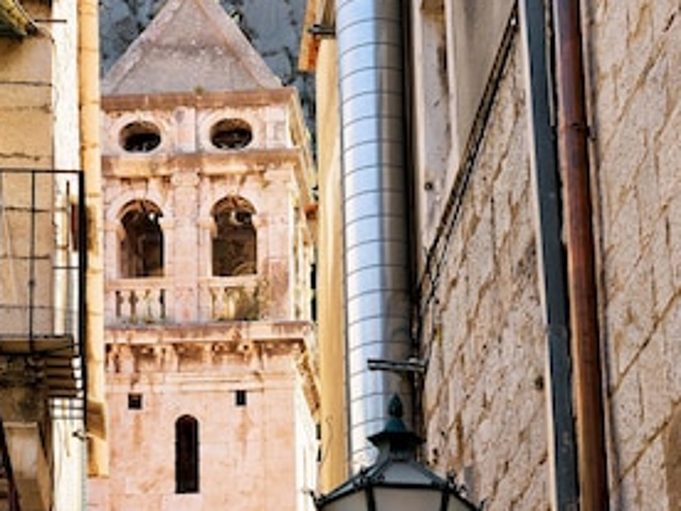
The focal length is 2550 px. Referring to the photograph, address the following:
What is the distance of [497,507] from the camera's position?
9529 millimetres

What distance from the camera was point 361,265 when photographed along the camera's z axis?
12.3 m

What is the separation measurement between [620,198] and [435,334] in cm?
420

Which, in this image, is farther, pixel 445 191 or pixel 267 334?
pixel 267 334

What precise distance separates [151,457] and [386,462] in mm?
47237

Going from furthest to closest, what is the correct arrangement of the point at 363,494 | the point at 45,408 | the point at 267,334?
the point at 267,334 → the point at 45,408 → the point at 363,494

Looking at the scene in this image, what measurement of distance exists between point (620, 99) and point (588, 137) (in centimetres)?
41

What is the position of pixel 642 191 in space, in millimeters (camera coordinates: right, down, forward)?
(839, -178, 7075)

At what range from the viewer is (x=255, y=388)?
53477 millimetres

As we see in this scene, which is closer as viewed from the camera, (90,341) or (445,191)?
(445,191)

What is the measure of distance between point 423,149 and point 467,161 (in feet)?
5.17

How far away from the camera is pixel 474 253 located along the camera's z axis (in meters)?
10.2

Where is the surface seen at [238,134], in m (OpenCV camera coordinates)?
(-2.18, -2.57, 54.20)

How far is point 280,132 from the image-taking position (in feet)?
174

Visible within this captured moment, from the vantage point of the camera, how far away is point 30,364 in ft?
55.9

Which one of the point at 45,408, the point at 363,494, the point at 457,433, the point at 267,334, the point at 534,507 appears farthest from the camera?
the point at 267,334

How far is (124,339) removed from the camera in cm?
5301

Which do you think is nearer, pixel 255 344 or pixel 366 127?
pixel 366 127

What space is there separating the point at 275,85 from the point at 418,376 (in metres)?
42.6

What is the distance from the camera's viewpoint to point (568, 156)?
7786 millimetres

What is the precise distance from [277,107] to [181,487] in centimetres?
832

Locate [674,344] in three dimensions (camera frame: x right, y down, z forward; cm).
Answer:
(87, 23, 665)

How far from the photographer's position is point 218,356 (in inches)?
2097
